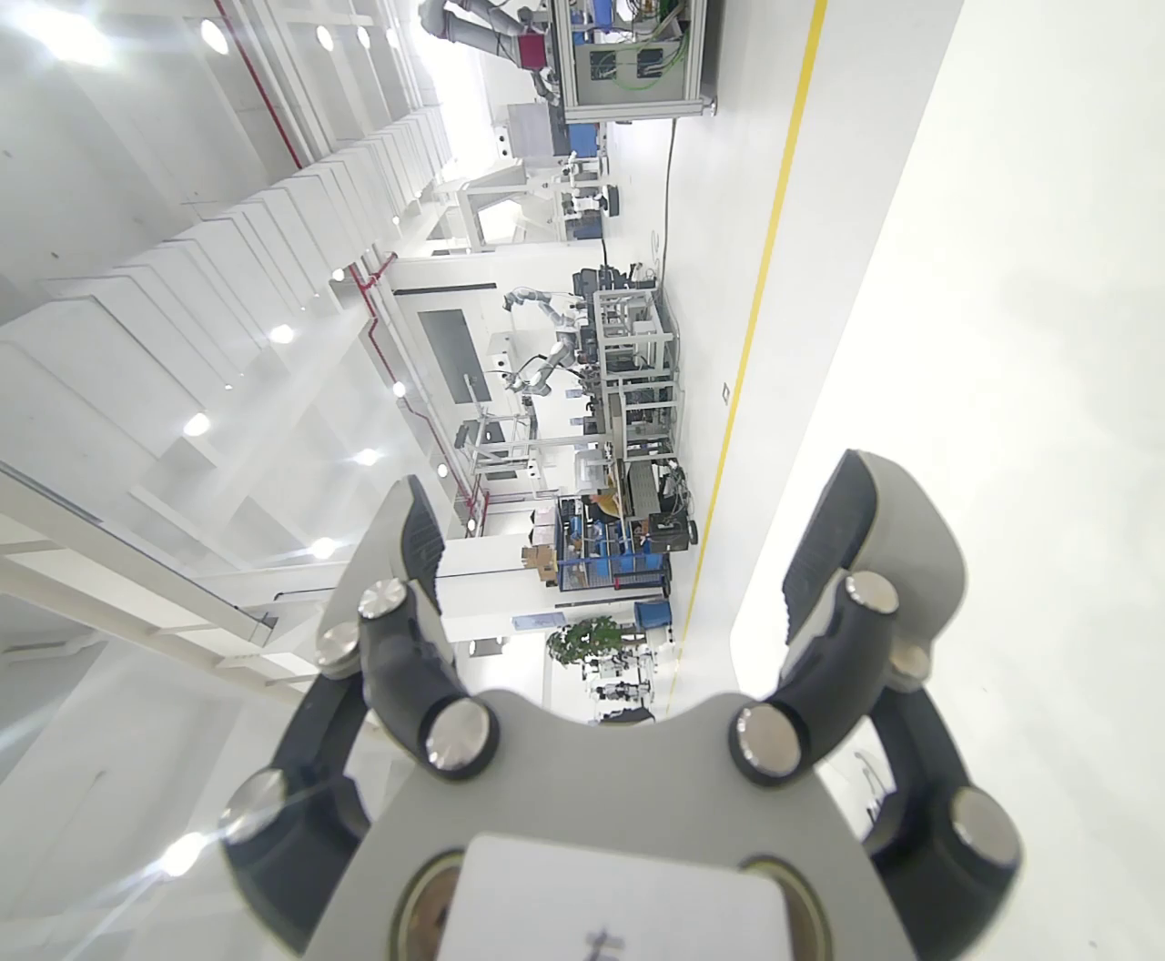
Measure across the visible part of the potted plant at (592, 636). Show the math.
True size ≈ 116.9 cm
Endpoints: (548, 651), (621, 628)
Size in pixels = √((621 - 548)² + (651 - 628)²) = 77 px
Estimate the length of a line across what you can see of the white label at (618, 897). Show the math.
True size ≈ 3.7 cm
Endpoints: (454, 897), (783, 897)
Size in pixels = 783 - 454 = 329 px
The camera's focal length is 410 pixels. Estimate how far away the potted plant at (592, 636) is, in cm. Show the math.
Depth = focal length × true size / size in pixels = 410 × 116.9 / 77 = 622.5 cm
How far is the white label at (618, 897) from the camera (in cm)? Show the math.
Depth = focal length × true size / size in pixels = 410 × 3.7 / 329 = 4.6 cm
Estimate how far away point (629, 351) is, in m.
4.321
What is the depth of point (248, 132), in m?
4.279
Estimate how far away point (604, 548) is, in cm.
550.8
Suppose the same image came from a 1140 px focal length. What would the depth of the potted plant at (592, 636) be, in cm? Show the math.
Depth = focal length × true size / size in pixels = 1140 × 116.9 / 77 = 1730.7 cm
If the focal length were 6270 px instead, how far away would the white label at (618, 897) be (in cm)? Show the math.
Depth = focal length × true size / size in pixels = 6270 × 3.7 / 329 = 70.5 cm
